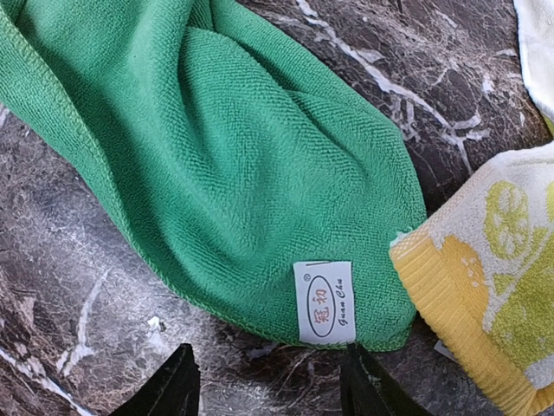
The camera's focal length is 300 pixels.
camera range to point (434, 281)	10.7 cm
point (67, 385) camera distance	11.3 cm
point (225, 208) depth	11.2 cm
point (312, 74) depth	11.6 cm
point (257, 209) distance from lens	11.5 cm
